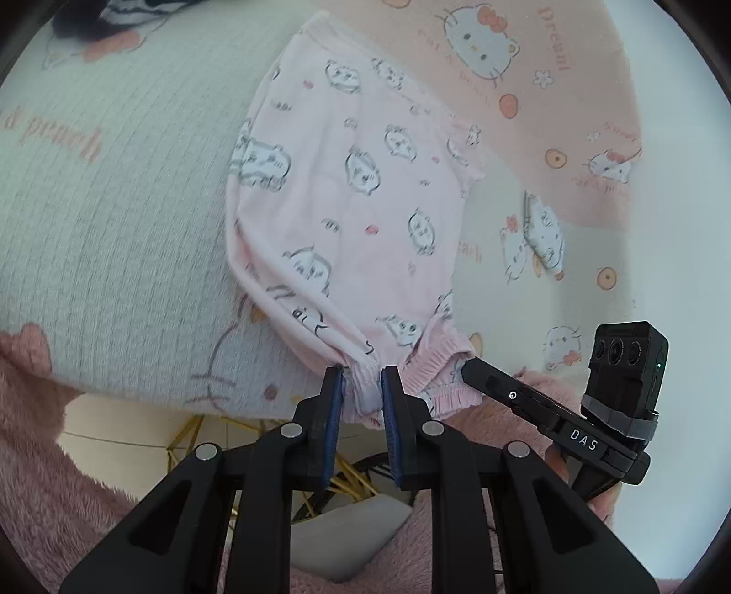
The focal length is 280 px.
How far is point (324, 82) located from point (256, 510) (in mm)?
259

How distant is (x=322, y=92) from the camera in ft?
0.570

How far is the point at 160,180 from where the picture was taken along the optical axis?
4.66 inches

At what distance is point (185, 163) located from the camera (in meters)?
0.127

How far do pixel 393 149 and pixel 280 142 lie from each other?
107mm

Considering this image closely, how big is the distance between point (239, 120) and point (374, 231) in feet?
0.407

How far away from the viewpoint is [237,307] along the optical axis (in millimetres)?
150

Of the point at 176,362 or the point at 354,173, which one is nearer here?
the point at 176,362

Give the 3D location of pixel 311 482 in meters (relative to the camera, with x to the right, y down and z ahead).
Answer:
(-0.014, 0.049, 0.065)

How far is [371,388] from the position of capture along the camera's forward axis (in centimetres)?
12.3

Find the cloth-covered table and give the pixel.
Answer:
[114,229]

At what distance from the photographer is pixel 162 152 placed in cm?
11.6

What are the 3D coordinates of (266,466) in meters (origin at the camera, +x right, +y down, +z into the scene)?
(-0.025, 0.043, 0.062)

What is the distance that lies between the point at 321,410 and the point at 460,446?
0.046m

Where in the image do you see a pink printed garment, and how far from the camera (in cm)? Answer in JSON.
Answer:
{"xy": [347, 206], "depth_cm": 18.4}

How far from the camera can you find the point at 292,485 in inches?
2.54

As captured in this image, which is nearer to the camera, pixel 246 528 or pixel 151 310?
pixel 246 528

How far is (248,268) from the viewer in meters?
0.129

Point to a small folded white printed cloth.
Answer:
[544,238]
